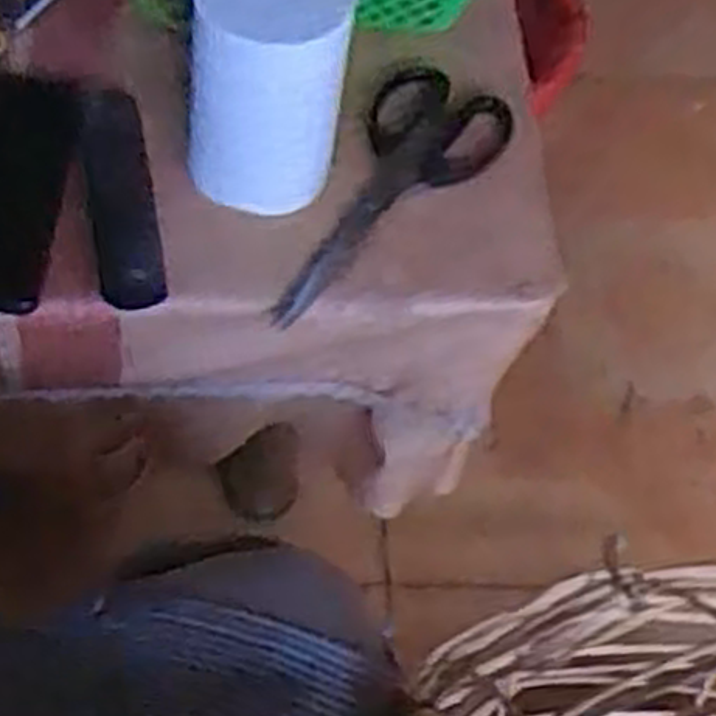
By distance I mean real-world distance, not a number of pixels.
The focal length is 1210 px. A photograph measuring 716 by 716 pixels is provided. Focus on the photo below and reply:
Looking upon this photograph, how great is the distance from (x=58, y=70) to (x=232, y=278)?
199mm

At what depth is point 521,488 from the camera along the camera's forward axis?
44.05 inches

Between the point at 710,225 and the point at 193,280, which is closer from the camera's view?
the point at 193,280

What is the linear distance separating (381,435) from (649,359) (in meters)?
0.528

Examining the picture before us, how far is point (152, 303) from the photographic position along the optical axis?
635 mm

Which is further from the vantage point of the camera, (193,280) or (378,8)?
(378,8)

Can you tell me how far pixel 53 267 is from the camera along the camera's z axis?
0.629 metres

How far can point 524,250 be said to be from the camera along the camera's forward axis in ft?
2.241

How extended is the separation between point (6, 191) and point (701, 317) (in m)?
0.758

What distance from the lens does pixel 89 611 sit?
492 mm

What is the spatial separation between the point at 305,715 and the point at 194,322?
0.240 m

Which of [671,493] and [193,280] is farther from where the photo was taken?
[671,493]

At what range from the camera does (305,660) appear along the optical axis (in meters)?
0.496

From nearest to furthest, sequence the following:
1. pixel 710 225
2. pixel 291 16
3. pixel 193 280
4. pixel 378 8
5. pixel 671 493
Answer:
pixel 291 16 → pixel 193 280 → pixel 378 8 → pixel 671 493 → pixel 710 225

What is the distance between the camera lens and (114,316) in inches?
25.15

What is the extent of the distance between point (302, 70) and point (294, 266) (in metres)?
0.114

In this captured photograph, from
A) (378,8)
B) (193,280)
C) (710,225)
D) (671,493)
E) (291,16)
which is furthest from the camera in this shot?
(710,225)

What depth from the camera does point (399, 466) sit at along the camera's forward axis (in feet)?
2.453

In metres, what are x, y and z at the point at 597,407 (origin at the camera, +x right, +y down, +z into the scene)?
(0.219, 0.048, 1.170)

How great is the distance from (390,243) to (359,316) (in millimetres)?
45

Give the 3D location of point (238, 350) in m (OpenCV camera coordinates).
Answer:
(-0.068, -0.004, 0.675)

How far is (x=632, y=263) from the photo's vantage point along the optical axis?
1227 millimetres

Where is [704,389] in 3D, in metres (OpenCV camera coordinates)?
(0.317, 0.031, 1.185)
